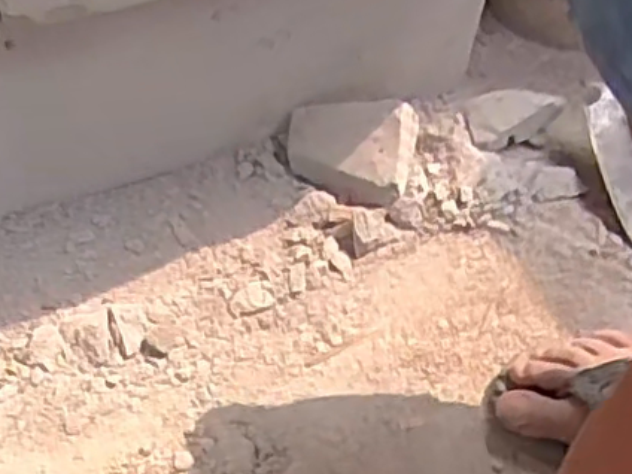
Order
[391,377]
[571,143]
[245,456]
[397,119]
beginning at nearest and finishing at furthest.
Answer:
[245,456], [391,377], [397,119], [571,143]

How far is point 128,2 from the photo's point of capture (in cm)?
54.1

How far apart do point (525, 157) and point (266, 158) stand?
0.221 meters

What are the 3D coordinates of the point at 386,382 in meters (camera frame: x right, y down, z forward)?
(0.050, 0.104, 0.616)

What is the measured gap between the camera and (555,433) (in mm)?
577

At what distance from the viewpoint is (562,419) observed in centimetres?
57.4

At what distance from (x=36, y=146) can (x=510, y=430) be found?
39.4cm

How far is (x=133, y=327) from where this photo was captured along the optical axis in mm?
614

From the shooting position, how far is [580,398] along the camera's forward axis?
0.580 metres

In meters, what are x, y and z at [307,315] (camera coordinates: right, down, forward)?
(-0.007, 0.059, 0.644)

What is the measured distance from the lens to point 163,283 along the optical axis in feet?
2.144

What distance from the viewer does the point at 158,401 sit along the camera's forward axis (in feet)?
1.935

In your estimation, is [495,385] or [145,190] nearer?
[495,385]

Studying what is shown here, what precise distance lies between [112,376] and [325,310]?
166 mm

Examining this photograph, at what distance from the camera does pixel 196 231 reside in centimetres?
69.0

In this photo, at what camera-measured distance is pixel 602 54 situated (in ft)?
1.333

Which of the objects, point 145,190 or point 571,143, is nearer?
point 145,190

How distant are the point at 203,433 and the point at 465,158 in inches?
12.22

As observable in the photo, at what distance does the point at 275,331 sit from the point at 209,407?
0.079m

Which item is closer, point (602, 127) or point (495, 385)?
point (495, 385)

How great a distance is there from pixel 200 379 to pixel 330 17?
292 millimetres

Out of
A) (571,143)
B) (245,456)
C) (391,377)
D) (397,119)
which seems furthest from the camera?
(571,143)

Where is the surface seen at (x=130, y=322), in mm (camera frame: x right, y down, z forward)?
(-135, 62, 615)
